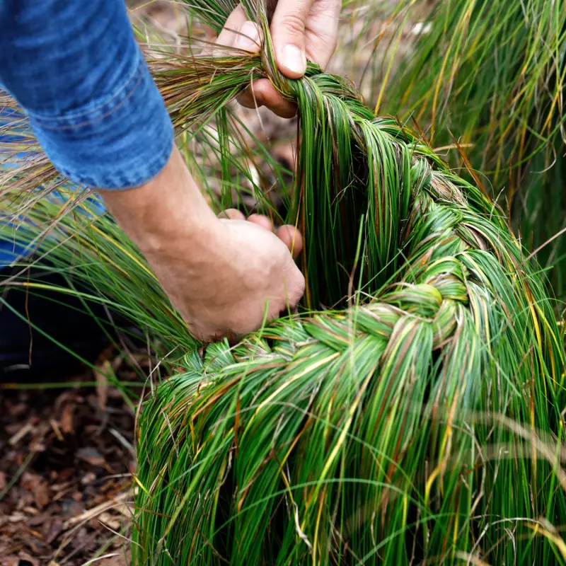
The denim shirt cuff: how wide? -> 0.110 m.
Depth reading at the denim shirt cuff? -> 0.810 m.
